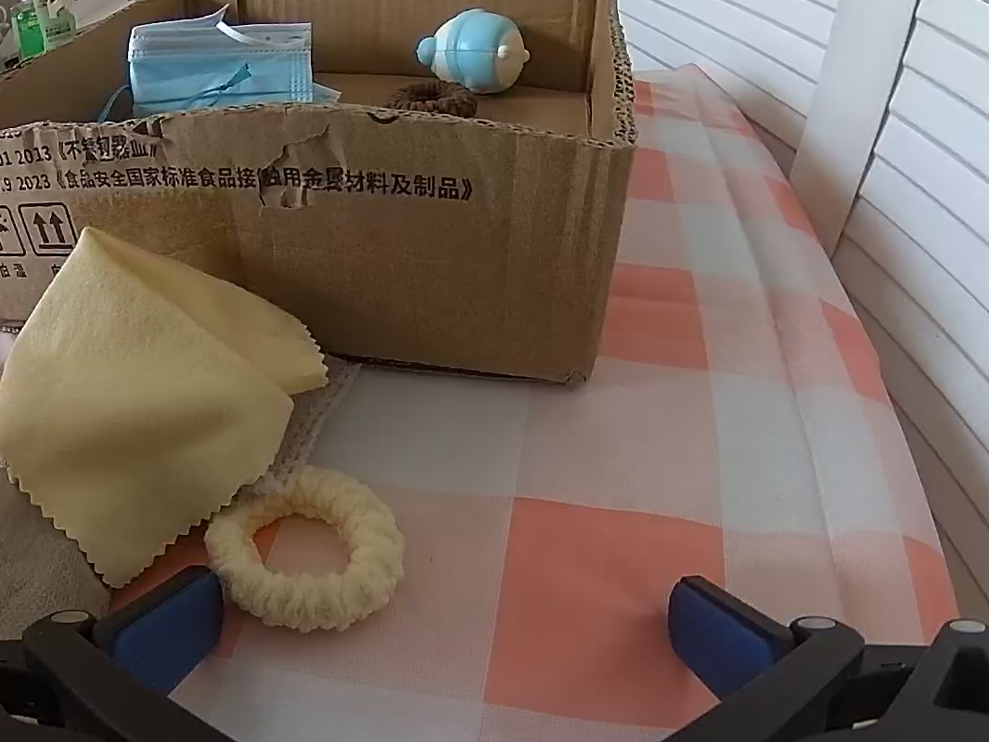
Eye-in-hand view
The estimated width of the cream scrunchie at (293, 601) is 4.1 cm.
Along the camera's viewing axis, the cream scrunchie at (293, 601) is 14.1 cm out.
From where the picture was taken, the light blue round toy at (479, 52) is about 31.1 cm away.
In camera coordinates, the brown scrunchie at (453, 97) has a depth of 29.3 cm.
